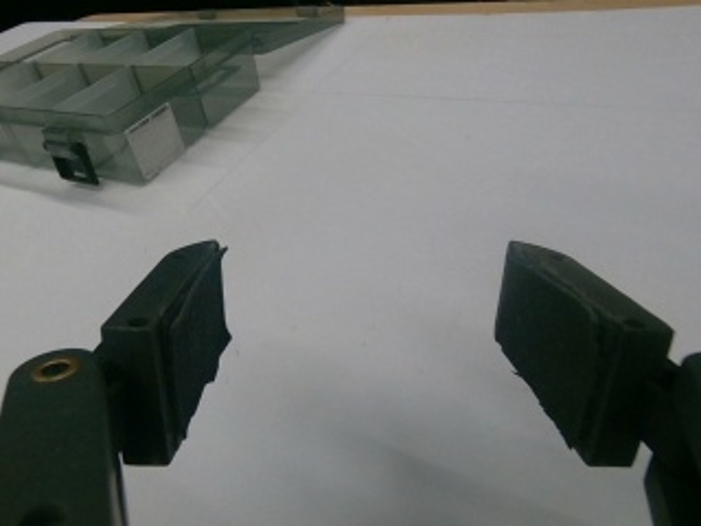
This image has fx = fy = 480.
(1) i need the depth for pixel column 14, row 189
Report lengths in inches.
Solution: 10.5
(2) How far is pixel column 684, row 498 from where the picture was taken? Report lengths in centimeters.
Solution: 6.3
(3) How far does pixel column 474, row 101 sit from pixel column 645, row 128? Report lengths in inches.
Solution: 3.5
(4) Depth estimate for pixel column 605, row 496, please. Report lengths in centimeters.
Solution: 12.2
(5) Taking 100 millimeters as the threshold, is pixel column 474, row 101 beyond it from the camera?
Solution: yes
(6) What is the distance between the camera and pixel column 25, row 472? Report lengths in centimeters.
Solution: 4.8
